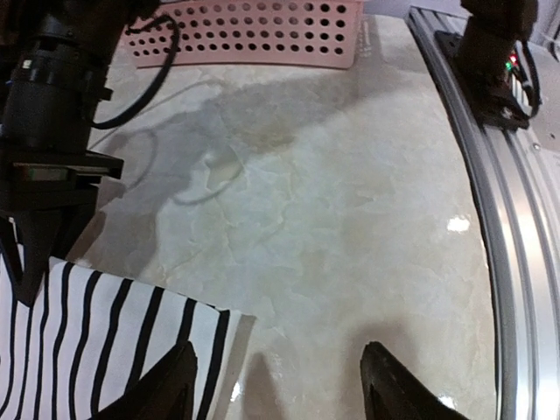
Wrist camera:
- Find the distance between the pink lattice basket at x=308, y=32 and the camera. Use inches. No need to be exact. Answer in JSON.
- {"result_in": 10}
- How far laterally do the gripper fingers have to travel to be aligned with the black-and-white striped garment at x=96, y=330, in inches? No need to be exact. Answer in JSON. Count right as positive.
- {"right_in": -4}
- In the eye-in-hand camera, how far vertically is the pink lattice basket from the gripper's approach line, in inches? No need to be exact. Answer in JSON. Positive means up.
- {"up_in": 5}
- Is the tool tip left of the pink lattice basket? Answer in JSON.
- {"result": true}
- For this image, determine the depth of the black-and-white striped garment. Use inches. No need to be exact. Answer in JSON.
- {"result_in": 6}
